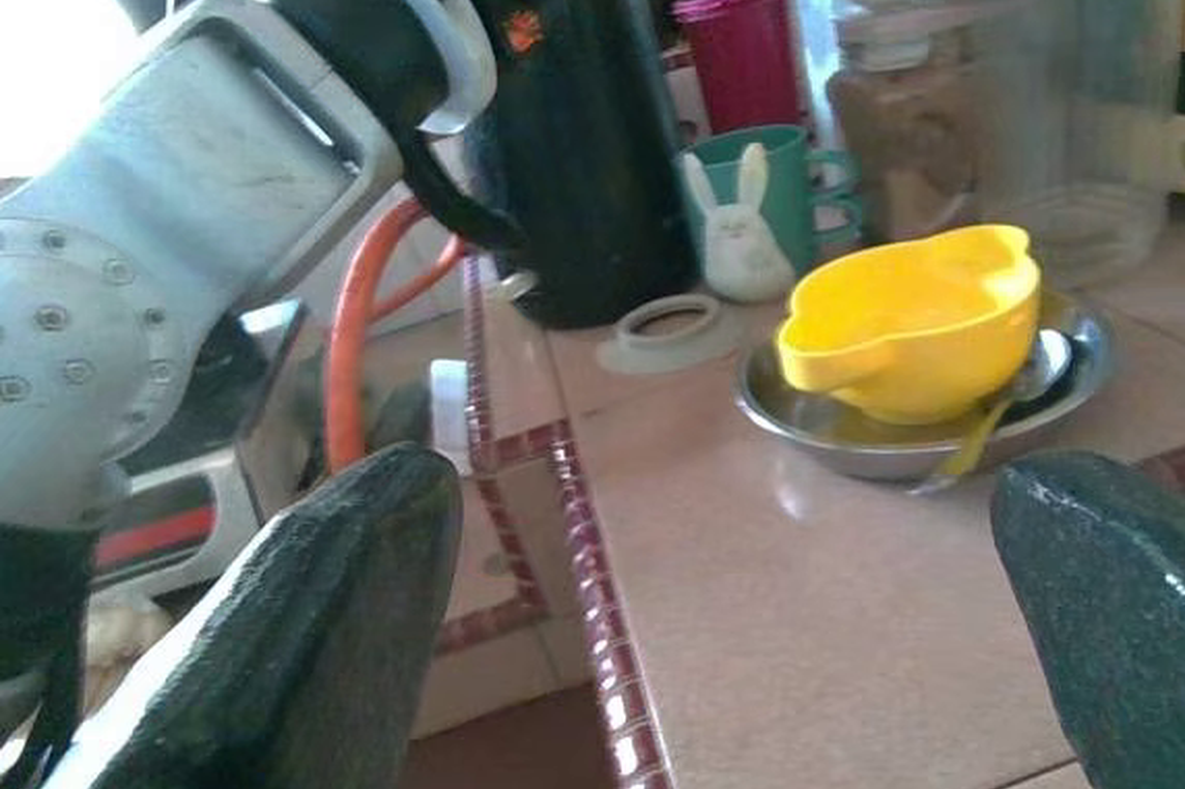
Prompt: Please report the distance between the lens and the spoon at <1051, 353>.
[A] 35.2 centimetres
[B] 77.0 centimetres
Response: [A] 35.2 centimetres

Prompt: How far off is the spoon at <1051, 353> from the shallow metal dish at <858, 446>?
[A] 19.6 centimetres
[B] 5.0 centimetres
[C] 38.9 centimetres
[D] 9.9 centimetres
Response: [D] 9.9 centimetres

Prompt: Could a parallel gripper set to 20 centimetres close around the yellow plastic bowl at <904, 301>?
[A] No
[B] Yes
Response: [B] Yes

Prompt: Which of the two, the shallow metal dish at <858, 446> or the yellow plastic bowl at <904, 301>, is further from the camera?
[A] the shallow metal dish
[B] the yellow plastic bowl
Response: [B] the yellow plastic bowl

